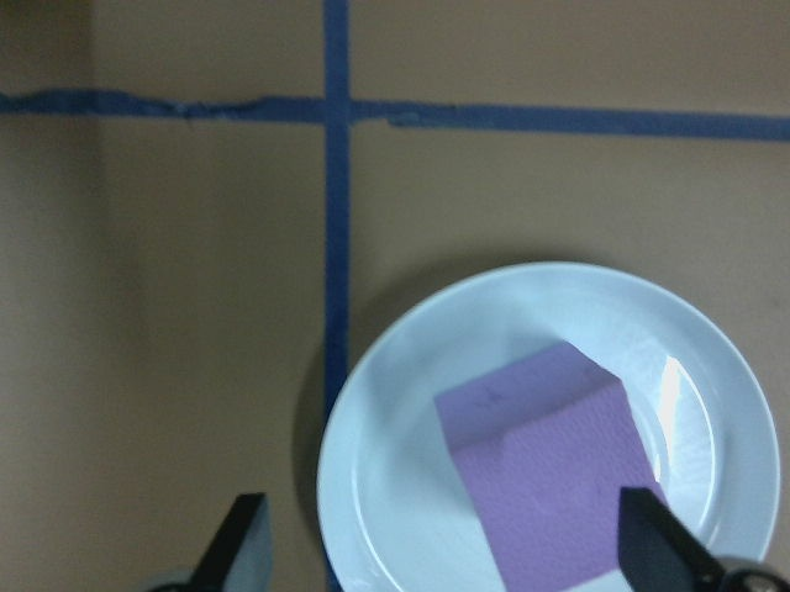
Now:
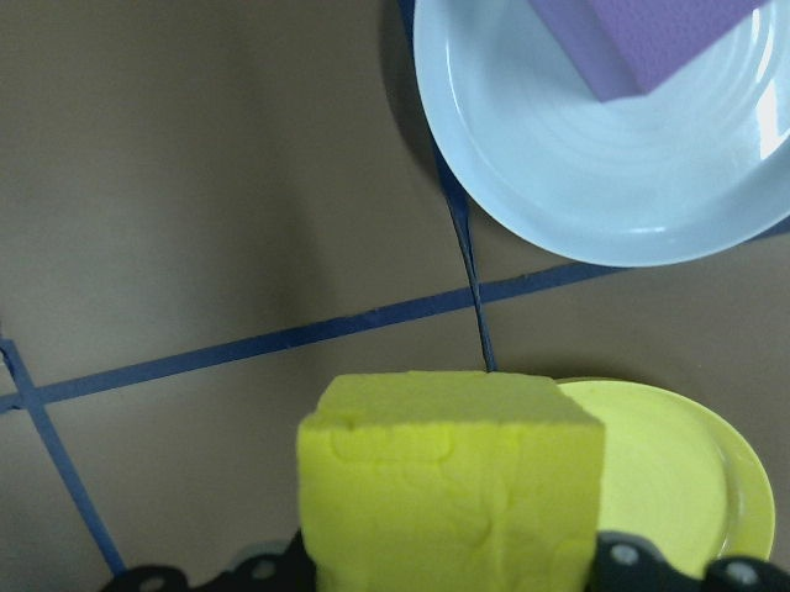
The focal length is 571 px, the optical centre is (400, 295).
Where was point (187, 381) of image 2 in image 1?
out of view
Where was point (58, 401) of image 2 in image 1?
out of view
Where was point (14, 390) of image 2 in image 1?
out of view
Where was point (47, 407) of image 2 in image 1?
out of view
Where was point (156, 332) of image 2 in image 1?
out of view
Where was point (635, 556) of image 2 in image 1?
on the gripper
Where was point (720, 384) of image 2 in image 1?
out of view
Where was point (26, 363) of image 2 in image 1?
out of view
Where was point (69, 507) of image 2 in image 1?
out of view
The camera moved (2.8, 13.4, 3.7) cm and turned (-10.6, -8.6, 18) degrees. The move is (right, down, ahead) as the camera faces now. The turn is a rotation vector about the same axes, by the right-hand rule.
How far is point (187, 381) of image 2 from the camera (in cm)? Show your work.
In image 1: out of view, so can't triangulate
Depth by eye ~ 28.6 cm
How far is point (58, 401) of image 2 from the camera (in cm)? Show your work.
In image 1: out of view, so can't triangulate
Depth by eye ~ 29.6 cm
